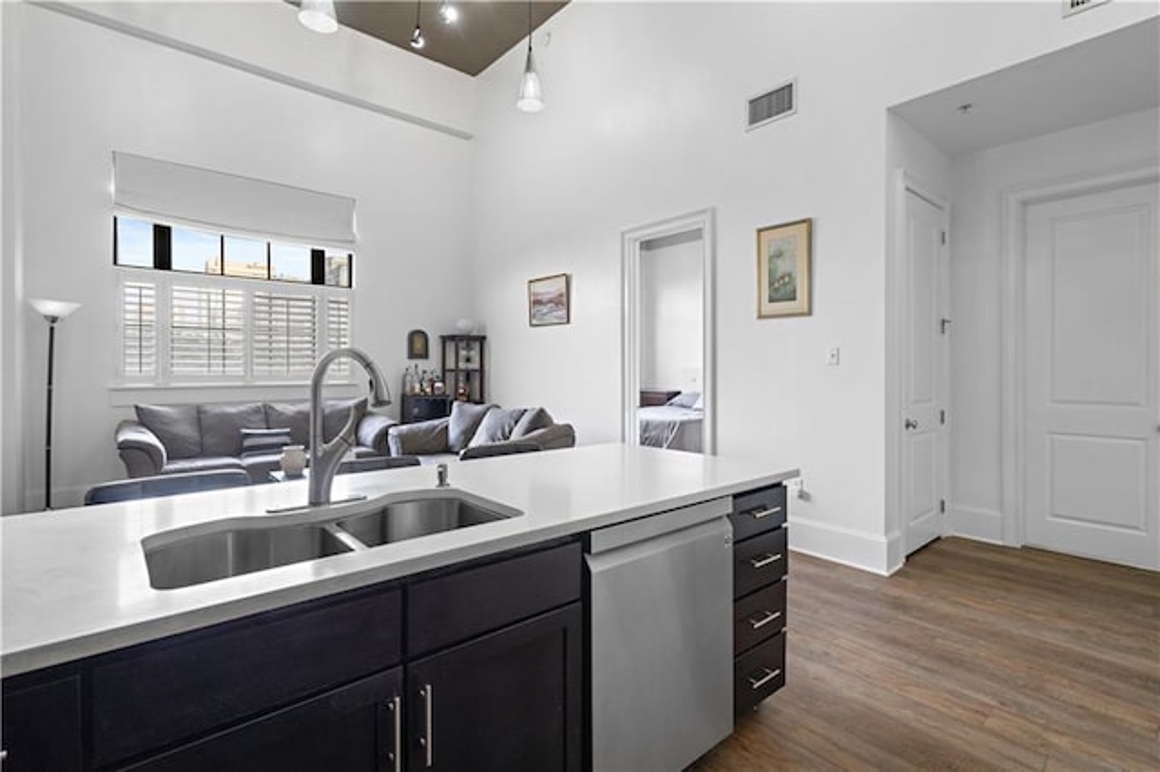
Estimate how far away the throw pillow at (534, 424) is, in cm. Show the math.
Endpoints: (509, 438), (553, 421)
Actual size ≈ 39.1 cm
Size in pixels = √((553 − 509)² + (438 − 421)²) = 47 px
Focal length ≈ 560 px
Depth = focal length × actual size ÷ size in pixels = 560 × 39.1 ÷ 47 = 465.9 cm
